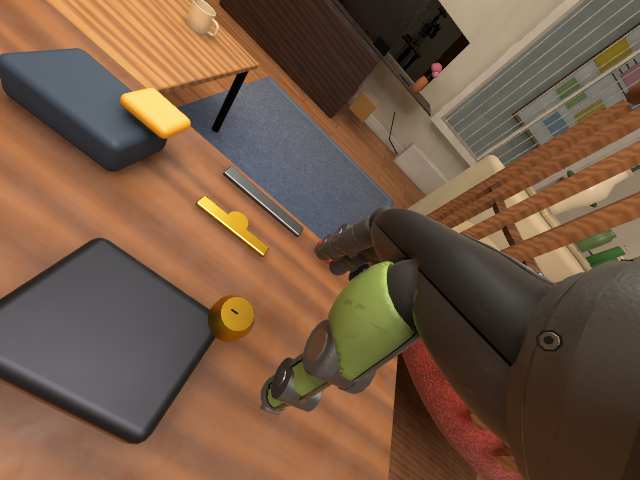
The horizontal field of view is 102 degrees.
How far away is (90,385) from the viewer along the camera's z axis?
0.593ft

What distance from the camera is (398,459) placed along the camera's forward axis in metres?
1.18

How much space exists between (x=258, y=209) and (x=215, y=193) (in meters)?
0.07

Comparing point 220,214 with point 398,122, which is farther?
point 398,122

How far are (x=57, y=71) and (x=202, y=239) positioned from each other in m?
0.23

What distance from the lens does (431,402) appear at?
90.3 cm

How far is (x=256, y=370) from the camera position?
0.997 feet

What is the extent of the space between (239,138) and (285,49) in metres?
1.45

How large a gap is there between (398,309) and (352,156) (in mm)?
2761

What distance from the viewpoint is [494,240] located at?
1783 mm

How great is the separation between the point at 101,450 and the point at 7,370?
0.10 meters

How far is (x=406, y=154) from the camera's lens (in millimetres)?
3289

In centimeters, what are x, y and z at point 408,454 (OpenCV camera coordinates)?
(41.7, 101.1, 122.9)

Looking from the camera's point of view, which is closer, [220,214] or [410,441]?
[220,214]

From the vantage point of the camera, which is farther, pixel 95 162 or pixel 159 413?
pixel 95 162

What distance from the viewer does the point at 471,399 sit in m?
0.06

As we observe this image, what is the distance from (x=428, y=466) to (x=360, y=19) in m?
3.44

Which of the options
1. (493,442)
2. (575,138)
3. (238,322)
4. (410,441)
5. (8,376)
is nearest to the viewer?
(8,376)

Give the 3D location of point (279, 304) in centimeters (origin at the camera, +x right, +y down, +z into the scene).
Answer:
(-5.7, 9.1, 36.6)

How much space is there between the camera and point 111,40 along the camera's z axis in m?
0.79

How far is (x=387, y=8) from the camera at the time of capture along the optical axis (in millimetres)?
2396

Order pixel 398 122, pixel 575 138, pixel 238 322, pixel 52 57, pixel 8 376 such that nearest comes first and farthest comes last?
pixel 8 376, pixel 238 322, pixel 52 57, pixel 575 138, pixel 398 122

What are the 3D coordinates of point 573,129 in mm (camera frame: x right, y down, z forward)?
(838, -365, 862)
